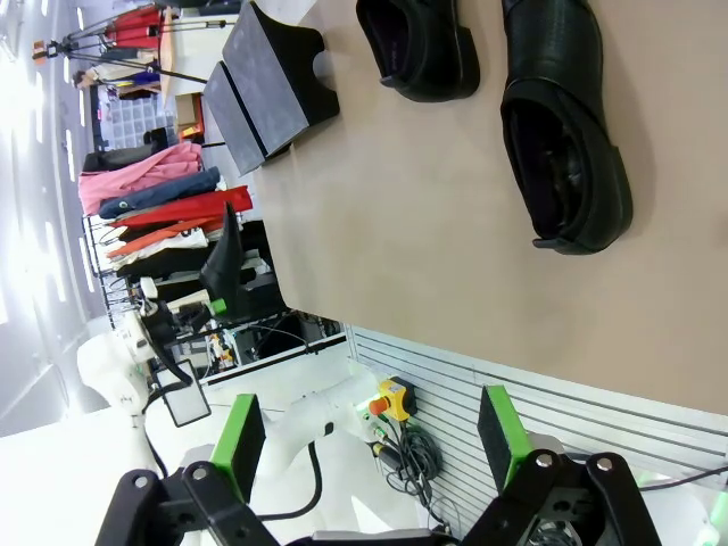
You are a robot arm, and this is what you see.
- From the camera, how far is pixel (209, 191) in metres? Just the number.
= 2.04
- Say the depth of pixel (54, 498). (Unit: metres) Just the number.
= 1.10
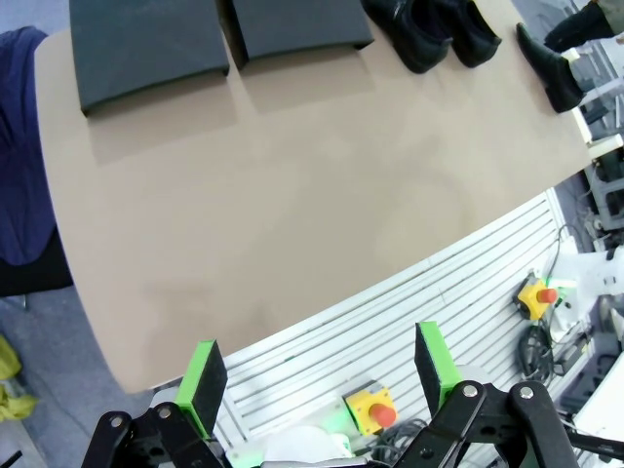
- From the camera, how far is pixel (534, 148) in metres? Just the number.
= 0.68
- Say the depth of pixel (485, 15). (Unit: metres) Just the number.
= 0.71
